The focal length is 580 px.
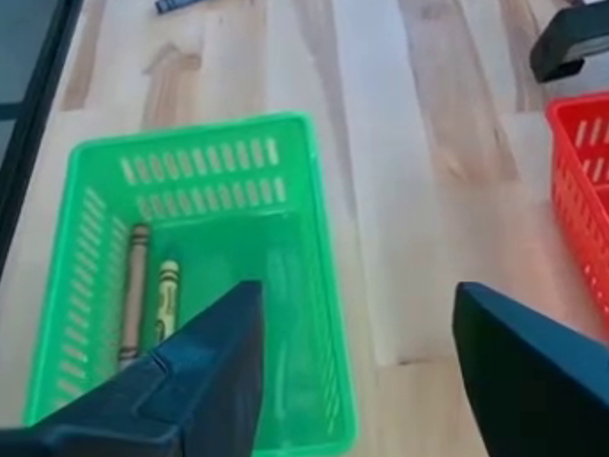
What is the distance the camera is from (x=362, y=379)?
9.95 inches

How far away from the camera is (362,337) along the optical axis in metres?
0.26

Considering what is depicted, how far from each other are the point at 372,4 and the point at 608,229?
245 millimetres

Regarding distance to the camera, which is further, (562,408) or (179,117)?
(179,117)

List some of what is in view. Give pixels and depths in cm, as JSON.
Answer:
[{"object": "green basket", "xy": [206, 282], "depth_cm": 28.4}]

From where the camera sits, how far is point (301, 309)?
0.893ft

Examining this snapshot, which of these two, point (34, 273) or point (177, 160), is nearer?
point (177, 160)

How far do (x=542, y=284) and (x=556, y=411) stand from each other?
211 mm

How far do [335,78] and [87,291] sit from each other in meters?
0.20

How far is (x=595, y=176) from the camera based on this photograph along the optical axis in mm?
282

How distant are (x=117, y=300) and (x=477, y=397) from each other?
213mm

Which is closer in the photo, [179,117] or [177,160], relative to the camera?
[177,160]

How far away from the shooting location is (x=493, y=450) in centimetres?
9.0

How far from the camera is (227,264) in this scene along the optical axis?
11.36 inches

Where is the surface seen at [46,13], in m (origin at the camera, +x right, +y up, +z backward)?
(-0.192, 0.161, -0.429)

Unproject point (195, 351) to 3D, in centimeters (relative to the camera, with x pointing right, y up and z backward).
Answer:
(-1.4, -1.6, -7.6)

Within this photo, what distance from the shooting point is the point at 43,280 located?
0.977 feet

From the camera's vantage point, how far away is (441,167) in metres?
0.31
